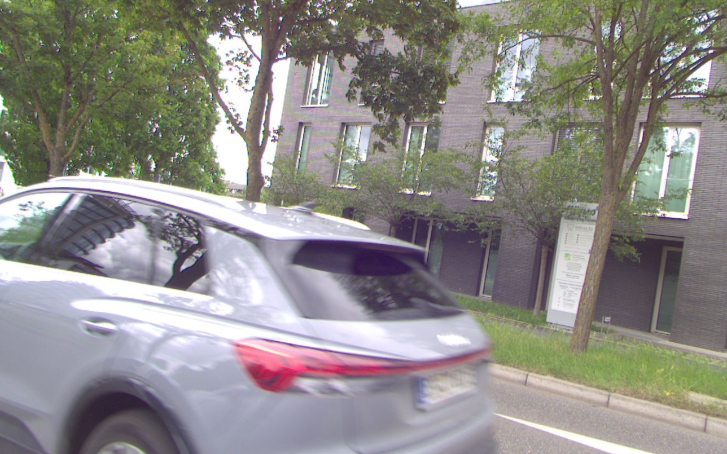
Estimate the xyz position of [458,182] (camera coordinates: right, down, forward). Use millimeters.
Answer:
(2792, -1261, 16269)

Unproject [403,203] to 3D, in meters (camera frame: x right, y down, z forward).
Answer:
(1.19, -0.66, 16.38)

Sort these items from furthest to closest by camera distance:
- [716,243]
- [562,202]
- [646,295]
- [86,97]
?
[86,97] → [646,295] → [716,243] → [562,202]

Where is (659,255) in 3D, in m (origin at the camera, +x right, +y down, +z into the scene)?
(9.34, 0.88, 16.90)

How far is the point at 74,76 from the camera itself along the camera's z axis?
1779 centimetres

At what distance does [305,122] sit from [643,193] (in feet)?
53.1

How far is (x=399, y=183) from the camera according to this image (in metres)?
18.6

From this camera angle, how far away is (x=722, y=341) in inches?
565

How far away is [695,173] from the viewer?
15.5 meters

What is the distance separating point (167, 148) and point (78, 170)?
16.0ft

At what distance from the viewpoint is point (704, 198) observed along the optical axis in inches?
593

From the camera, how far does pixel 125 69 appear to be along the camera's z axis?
1741 cm

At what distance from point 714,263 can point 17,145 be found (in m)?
33.3

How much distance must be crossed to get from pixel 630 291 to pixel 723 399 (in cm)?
1153

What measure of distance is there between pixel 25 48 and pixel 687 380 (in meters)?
21.9

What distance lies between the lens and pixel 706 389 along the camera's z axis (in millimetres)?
6951

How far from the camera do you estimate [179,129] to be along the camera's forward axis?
1413 inches

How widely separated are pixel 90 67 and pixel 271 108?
8499 millimetres

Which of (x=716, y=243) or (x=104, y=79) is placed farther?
(x=104, y=79)

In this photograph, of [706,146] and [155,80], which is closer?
[706,146]

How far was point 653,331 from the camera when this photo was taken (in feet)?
55.6

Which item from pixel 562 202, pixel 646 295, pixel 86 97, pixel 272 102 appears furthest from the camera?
pixel 86 97

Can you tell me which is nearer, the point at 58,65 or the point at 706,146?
the point at 706,146
